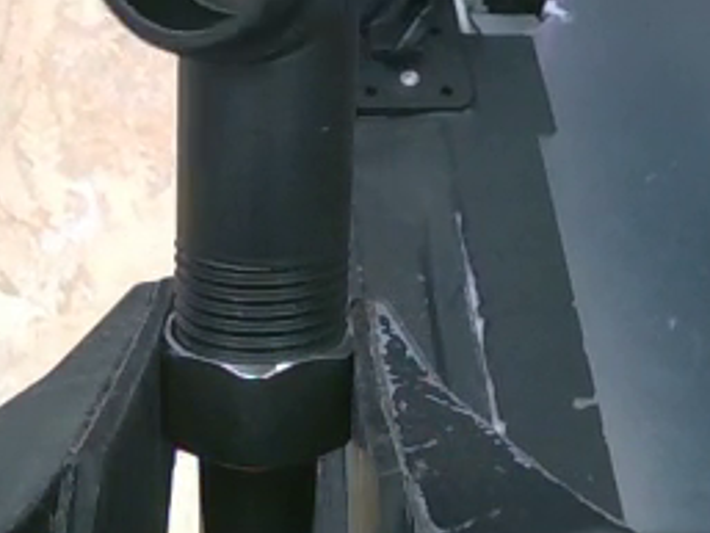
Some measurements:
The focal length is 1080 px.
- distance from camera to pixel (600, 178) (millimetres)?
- approx. 556 mm
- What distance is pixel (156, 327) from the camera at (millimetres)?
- approx. 127 mm
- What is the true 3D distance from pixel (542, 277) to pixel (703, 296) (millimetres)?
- approx. 81 mm
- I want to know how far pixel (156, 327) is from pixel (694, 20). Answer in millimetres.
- approx. 560 mm
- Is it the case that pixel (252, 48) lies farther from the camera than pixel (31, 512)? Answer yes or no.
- yes
